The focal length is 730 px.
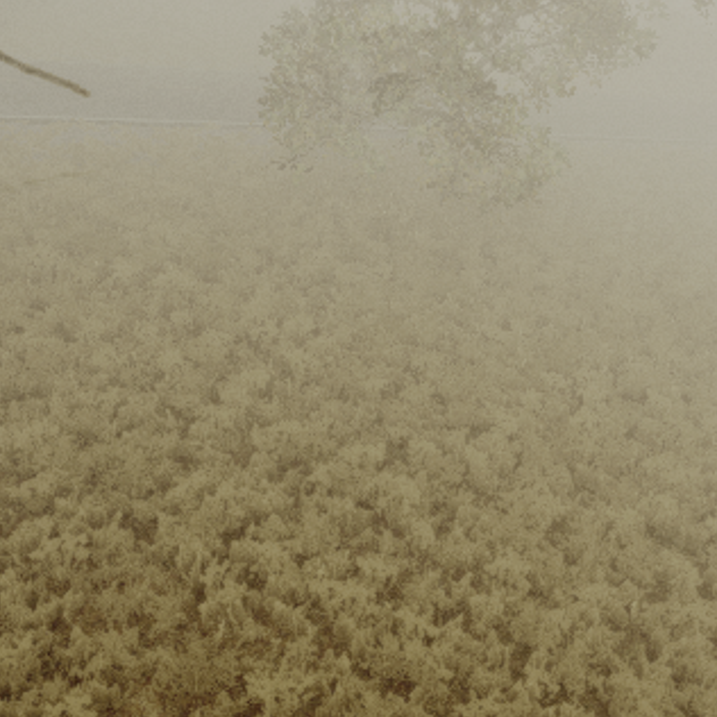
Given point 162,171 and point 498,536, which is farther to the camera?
point 162,171

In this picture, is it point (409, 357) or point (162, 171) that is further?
point (162, 171)

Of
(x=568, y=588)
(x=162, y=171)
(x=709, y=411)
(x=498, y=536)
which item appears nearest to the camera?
(x=568, y=588)

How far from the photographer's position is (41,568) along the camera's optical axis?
8852mm

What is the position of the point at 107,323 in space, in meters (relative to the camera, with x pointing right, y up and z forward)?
(-4.07, 0.63, 12.47)

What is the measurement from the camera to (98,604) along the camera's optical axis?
27.7 feet

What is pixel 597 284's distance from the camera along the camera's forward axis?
15.5m

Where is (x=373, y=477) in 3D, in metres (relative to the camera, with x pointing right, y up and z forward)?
(0.25, -1.59, 10.07)

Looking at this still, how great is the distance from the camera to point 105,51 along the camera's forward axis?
2992 centimetres

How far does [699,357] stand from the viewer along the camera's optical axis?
13158 mm

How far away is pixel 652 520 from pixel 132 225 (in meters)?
11.9

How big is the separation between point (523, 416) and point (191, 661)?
597 cm

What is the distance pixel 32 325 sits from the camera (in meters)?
12.1

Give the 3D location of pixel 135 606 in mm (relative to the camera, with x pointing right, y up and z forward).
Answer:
(-2346, -2631, 8296)

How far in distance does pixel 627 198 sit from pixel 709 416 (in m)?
10.0

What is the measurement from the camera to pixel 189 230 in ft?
52.5

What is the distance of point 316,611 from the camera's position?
8.56 m

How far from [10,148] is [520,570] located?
1685 cm

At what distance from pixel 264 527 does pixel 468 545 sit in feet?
8.51

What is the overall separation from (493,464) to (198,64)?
25.3 m

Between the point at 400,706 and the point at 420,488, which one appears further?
the point at 420,488

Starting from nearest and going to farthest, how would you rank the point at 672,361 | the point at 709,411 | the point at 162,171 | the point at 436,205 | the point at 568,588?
1. the point at 568,588
2. the point at 709,411
3. the point at 672,361
4. the point at 436,205
5. the point at 162,171

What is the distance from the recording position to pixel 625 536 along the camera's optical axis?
9614 millimetres
